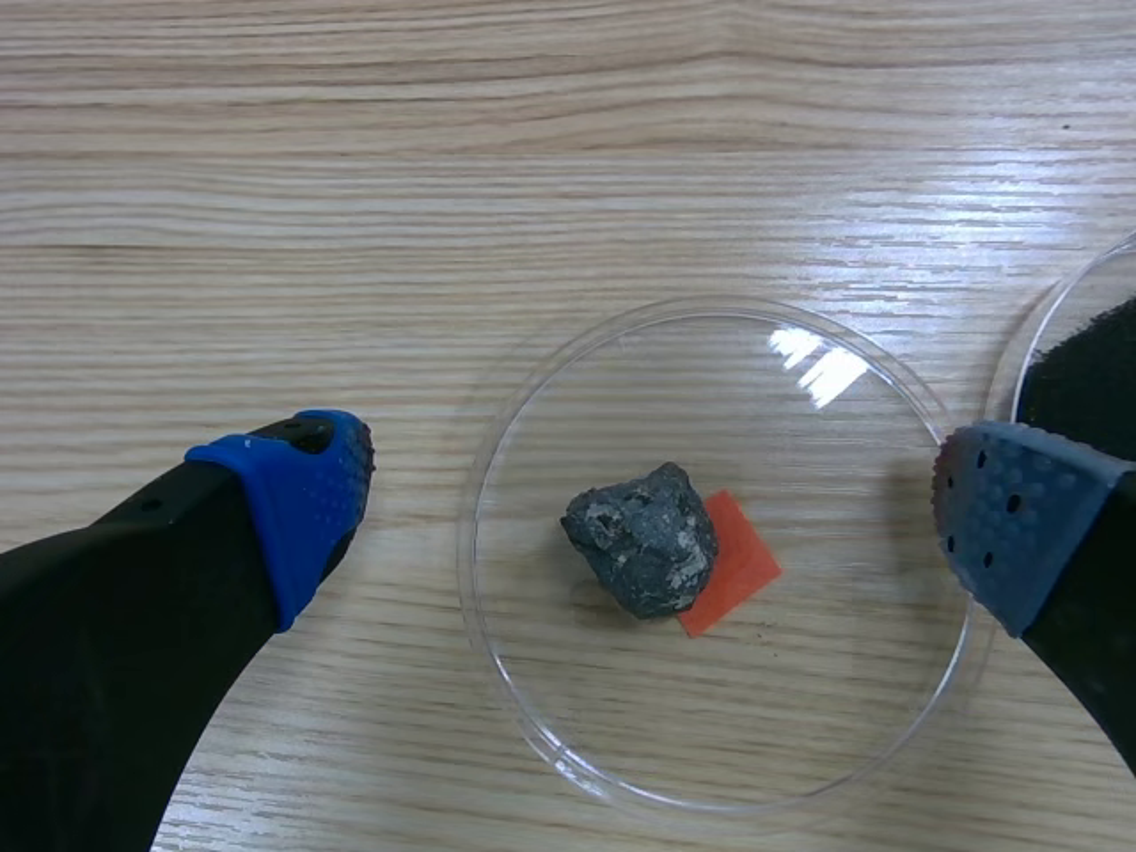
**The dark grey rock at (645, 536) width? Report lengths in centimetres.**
2.2 cm

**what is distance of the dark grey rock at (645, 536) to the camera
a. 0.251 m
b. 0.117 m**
b

